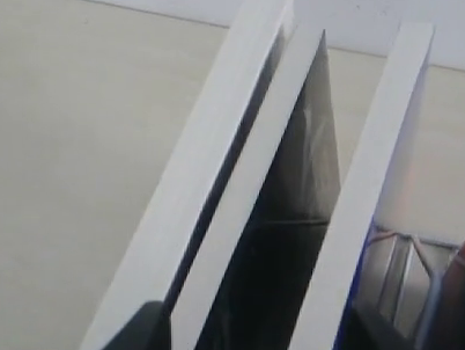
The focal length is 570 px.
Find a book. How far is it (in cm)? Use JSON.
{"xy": [165, 240], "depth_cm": 16.6}
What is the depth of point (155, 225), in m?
0.169
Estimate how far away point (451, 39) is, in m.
0.420
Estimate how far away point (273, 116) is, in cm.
18.3
